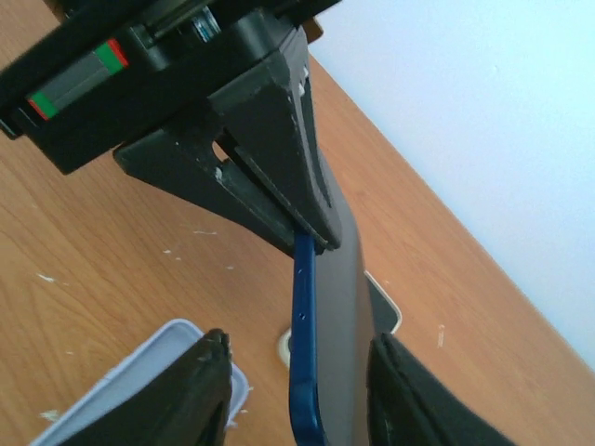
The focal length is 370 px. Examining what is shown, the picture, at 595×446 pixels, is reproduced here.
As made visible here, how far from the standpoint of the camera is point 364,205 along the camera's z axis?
493mm

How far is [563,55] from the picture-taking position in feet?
1.600

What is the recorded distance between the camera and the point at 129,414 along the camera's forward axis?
0.054 metres

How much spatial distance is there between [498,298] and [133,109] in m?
0.618

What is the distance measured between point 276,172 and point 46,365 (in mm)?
197

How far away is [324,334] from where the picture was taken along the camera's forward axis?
0.107 m

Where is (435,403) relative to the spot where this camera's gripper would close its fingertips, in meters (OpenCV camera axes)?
(0.021, -0.003, -0.037)

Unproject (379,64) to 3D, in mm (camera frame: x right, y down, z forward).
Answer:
(143, -272, 627)

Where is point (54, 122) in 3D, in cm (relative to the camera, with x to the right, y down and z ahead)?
(-6.2, -2.5, 9.1)

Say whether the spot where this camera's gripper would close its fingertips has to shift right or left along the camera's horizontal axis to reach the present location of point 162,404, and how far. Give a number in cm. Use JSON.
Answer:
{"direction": "left", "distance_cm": 2.3}

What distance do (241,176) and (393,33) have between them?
591 mm

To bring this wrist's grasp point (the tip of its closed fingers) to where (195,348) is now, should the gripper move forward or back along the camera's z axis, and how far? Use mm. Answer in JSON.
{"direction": "back", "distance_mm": 19}

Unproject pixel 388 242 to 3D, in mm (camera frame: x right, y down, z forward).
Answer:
(119, 28, 475)

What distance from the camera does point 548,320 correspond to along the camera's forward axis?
0.625m

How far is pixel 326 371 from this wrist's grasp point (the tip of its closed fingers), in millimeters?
12

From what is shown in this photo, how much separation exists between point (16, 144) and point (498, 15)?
1.971ft

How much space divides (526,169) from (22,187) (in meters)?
0.634

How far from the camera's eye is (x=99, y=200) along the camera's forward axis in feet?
0.919

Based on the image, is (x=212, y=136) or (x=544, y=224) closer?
(x=212, y=136)

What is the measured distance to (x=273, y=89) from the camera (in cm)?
8.3

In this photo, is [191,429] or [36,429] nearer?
[191,429]

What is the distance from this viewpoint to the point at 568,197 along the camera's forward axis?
544 mm

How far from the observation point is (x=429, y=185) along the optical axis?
655 millimetres

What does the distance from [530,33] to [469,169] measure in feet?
0.680

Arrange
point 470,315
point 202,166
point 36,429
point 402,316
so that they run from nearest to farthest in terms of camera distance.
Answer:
point 202,166
point 36,429
point 402,316
point 470,315

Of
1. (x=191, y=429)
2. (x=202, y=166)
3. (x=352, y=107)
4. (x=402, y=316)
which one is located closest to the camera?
(x=191, y=429)
